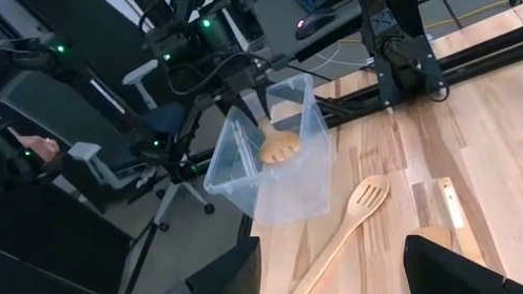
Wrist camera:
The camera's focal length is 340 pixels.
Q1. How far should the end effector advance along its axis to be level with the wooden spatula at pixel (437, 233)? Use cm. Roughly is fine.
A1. In the pointing direction, the distance still to close between the jaws and the wooden spatula at pixel (437, 233) is 34 centimeters.

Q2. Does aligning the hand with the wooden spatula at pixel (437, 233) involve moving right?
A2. yes

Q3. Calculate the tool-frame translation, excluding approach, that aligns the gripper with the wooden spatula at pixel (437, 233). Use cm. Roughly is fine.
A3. To center the wooden spatula at pixel (437, 233) on the tool axis, the gripper moves 18 centimeters right and 18 centimeters down.

